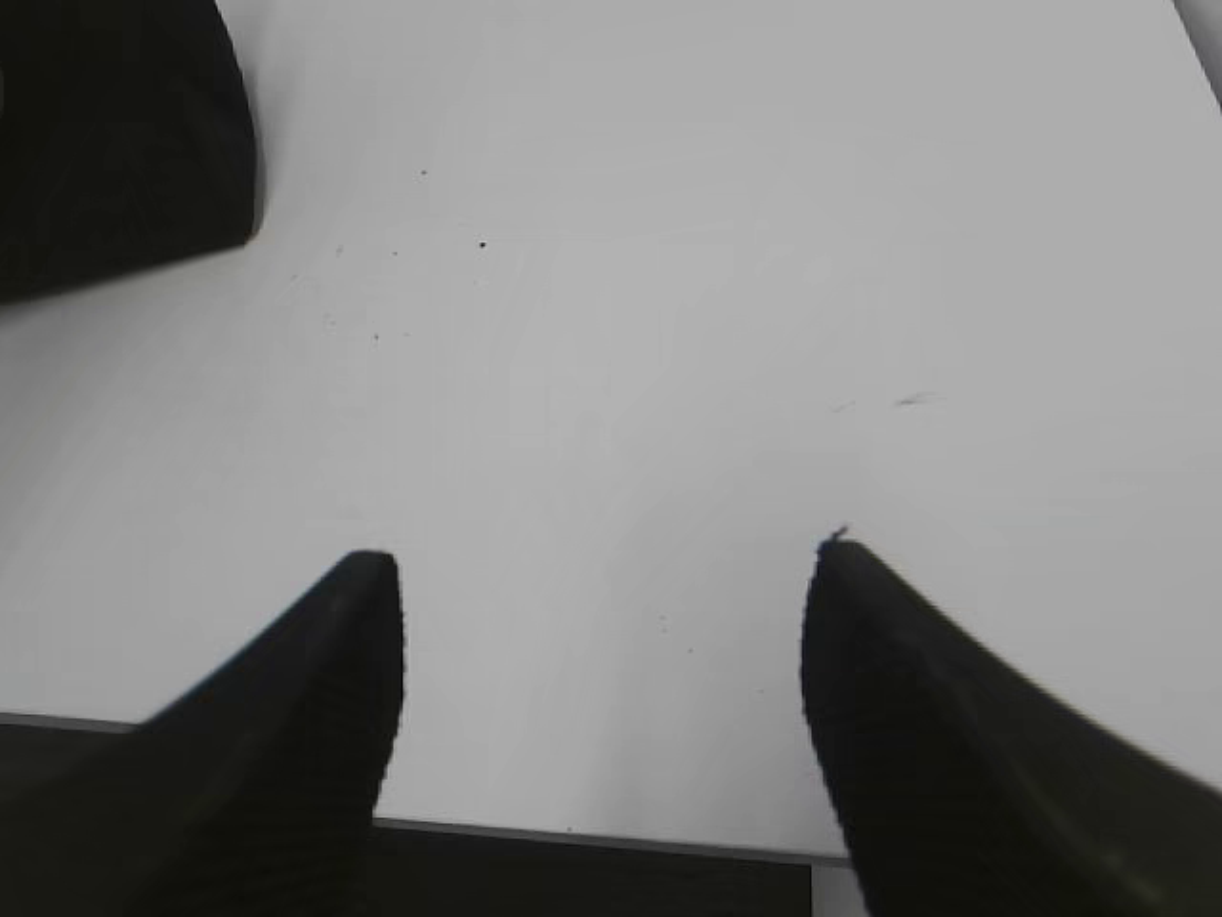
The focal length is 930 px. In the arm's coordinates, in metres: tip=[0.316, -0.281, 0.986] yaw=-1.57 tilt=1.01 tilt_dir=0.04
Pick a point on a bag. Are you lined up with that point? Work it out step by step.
Bag: at (115, 134)
Spot straight below the gripper: (644, 883)
Error right in the image ~ -0.214 m
Error up in the image ~ 0.284 m
Image right, in the arm's axes = (cos(yaw), sin(yaw)) = (cos(-1.57), sin(-1.57)) = (0.001, -1.000)
Image up, in the arm's axes = (-sin(yaw), cos(yaw)) = (1.000, 0.001)
Move = error right * image right + error up * image up = -0.214 * (0.001, -1.000) + 0.284 * (1.000, 0.001) = (0.284, 0.214) m
Target = tip + move = (0.316, -0.281) + (0.284, 0.214) = (0.600, -0.067) m
Distance to move = sqrt(0.284**2 + 0.214**2) = 0.356 m
Lined up (within 0.02 m)? 0.356 >= 0.02, so no
